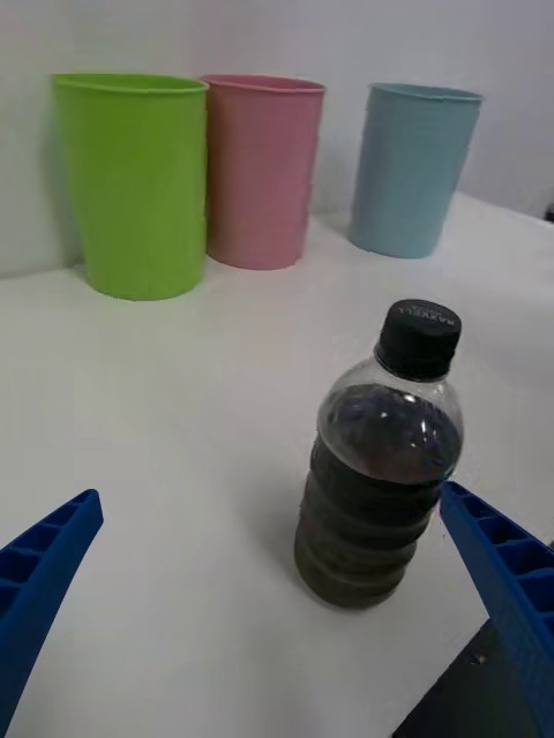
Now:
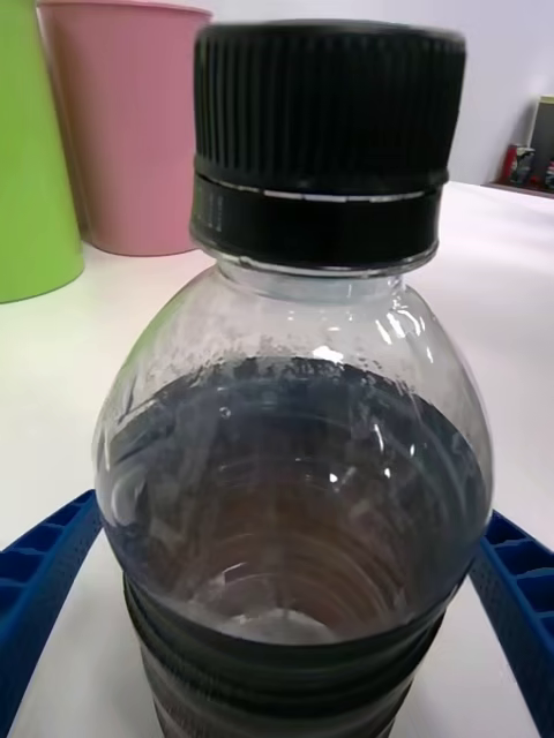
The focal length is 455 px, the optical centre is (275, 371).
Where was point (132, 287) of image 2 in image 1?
[243, 296]
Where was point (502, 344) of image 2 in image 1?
[520, 374]
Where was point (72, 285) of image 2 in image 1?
[199, 289]
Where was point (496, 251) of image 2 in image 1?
[536, 292]
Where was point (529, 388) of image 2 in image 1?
[532, 410]
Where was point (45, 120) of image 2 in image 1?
[201, 172]
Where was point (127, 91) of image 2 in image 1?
[258, 149]
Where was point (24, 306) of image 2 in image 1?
[168, 303]
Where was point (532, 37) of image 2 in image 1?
out of view
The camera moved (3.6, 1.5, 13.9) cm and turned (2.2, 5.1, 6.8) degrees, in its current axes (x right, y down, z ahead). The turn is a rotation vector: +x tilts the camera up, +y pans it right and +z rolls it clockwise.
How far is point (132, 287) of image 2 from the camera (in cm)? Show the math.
Same point in image 1: (243, 296)
Lens distortion: small
With the camera's turn undone = (243, 296) rotated by (-2.2, -5.1, -6.8) degrees = (195, 320)
Disparity in x = 195 - 132 = 63 px
Pixels from centre = 195 - 275 = -80 px
Depth = (focal length * move right - pixels from centre * move ahead) / disparity = (455 * 3.6 - (-80) * 13.9) / 63 = (1638 - (-1112)) / 63 = 2750 / 63 = 43.7 cm
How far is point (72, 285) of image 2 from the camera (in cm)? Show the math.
Same point in image 1: (199, 289)
Lens distortion: small
With the camera's turn undone = (199, 289) rotated by (-2.2, -5.1, -6.8) degrees = (149, 318)
Disparity in x = 149 - 72 = 77 px
Pixels from centre = 149 - 275 = -126 px
Depth = (focal length * move right - pixels from centre * move ahead) / disparity = (455 * 3.6 - (-126) * 13.9) / 77 = (1638 - (-1751.4)) / 77 = 3389.4 / 77 = 44.0 cm
